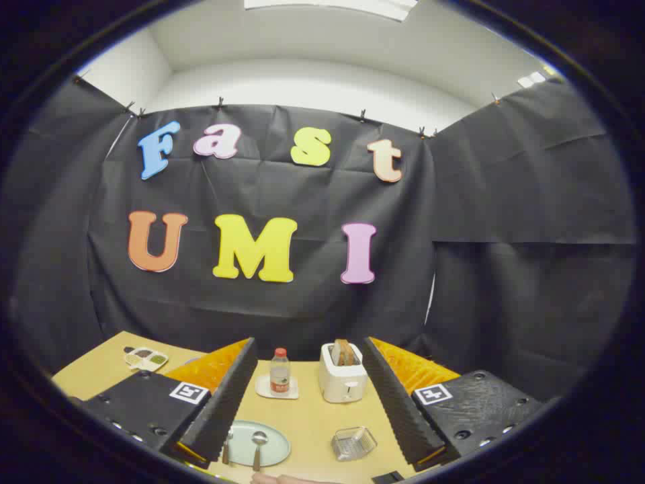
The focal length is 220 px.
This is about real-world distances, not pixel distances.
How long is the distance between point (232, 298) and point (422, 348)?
3.191 ft

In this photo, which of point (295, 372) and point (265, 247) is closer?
point (295, 372)

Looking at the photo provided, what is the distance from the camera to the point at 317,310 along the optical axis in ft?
2.95

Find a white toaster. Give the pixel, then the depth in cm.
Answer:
(342, 380), 45.7 cm

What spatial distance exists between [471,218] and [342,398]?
911 millimetres

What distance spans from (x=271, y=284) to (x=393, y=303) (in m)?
0.57

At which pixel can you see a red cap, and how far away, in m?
(281,352), 0.489 m

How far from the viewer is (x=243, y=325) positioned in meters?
0.83

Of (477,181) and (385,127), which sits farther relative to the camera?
(385,127)

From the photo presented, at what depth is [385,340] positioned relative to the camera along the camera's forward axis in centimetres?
93.2

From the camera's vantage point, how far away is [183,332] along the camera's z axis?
2.509 ft

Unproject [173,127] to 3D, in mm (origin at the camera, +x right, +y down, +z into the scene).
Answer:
(-812, -736, 802)

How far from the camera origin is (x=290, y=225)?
2.996 ft

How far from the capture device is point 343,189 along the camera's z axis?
96.4cm

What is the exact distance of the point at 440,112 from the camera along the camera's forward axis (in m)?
1.12

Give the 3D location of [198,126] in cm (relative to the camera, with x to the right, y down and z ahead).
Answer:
(-64.0, -70.2, 83.5)

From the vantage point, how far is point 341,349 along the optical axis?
564mm

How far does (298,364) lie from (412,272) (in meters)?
0.70

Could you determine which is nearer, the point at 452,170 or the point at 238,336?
the point at 238,336
